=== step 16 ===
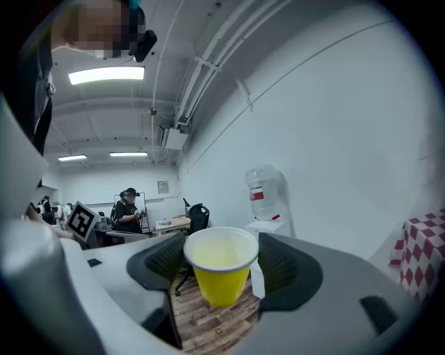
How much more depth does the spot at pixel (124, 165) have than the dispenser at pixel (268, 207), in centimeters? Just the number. 266.9
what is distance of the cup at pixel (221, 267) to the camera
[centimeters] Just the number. 6.7
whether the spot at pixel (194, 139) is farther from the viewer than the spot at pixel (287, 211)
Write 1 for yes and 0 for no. 1
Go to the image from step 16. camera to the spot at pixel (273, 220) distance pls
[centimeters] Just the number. 72.1
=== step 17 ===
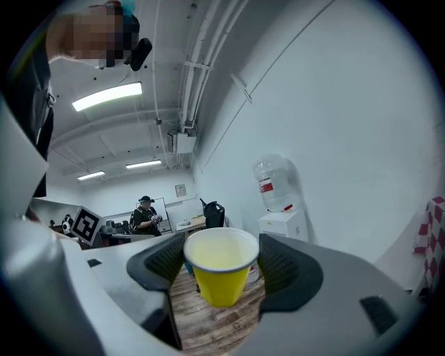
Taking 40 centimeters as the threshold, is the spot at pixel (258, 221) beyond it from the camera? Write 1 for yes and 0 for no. 1
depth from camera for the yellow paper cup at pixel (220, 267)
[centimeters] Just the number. 6.7
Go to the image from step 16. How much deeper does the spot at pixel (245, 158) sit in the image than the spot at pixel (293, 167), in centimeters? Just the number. 43.2
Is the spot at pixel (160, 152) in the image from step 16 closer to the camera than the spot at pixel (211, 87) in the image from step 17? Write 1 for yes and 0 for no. 0
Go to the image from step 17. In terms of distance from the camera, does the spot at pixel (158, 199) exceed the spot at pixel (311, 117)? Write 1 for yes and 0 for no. 1
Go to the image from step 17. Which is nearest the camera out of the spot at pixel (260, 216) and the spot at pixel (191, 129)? spot at pixel (260, 216)
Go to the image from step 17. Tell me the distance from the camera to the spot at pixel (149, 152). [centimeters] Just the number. 324.1
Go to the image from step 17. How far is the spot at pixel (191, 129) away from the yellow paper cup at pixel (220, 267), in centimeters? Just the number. 287.9
